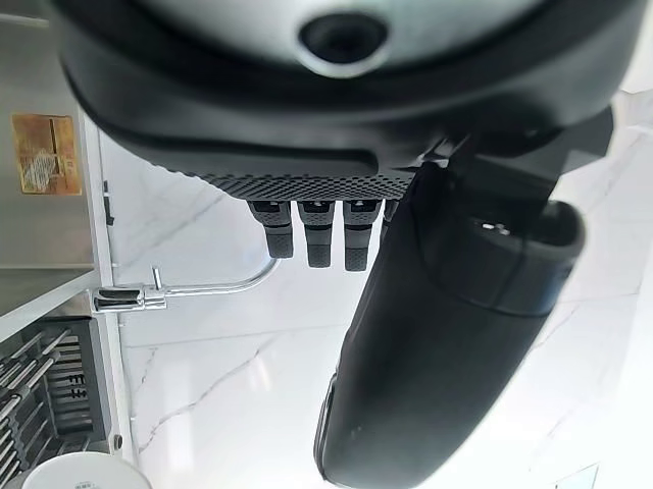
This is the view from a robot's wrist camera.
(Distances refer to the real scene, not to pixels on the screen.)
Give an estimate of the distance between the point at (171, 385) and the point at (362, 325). Around 27.8 inches, point to point.
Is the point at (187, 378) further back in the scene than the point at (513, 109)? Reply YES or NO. YES
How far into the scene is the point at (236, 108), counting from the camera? Somewhere near 2.1 inches.
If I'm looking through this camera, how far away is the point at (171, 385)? That's 25.1 inches.
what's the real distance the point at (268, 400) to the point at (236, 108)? Looks like 30.5 inches.
